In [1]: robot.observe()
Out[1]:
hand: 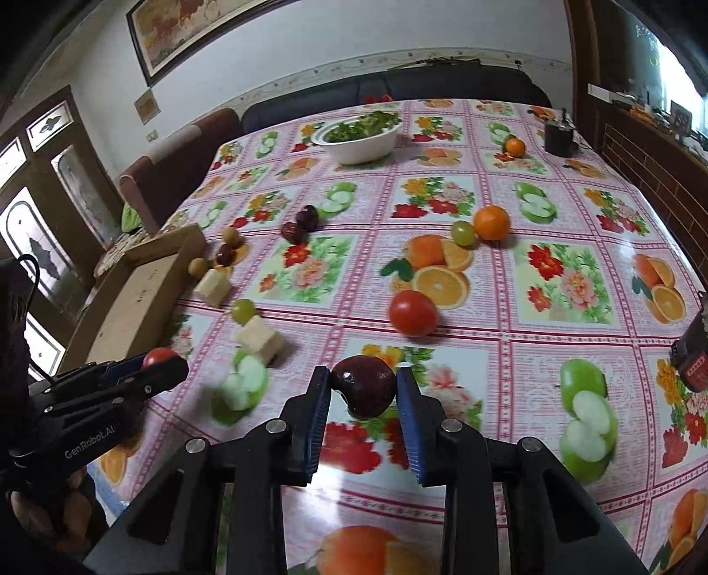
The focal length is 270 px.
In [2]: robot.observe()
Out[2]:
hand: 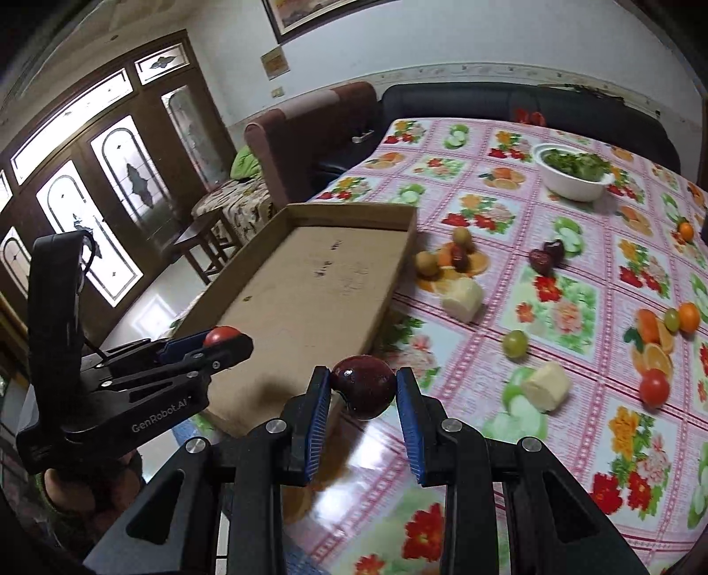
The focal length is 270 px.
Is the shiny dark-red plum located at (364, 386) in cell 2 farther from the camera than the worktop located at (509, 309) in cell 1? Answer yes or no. No.
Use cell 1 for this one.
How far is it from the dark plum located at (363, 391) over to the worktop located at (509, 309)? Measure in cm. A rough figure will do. 14 cm.
